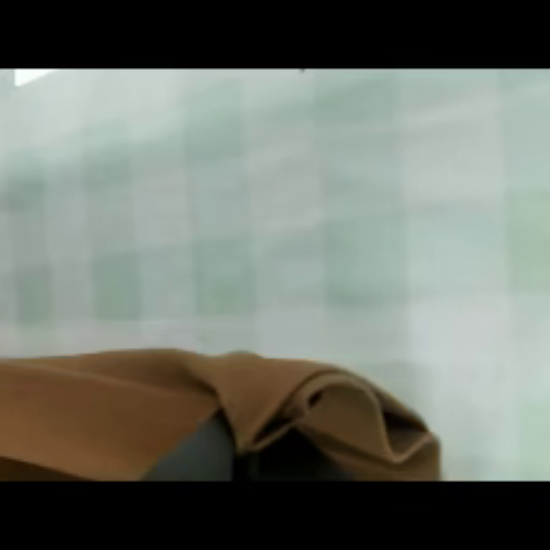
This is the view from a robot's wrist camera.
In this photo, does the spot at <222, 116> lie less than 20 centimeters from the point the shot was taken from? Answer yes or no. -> no
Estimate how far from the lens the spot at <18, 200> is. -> 38.2 centimeters
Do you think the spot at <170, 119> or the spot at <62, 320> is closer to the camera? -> the spot at <170, 119>
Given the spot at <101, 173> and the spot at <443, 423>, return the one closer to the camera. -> the spot at <443, 423>
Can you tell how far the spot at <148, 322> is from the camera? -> 32.9 centimeters
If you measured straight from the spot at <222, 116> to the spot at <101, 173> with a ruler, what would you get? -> 9.0 centimeters
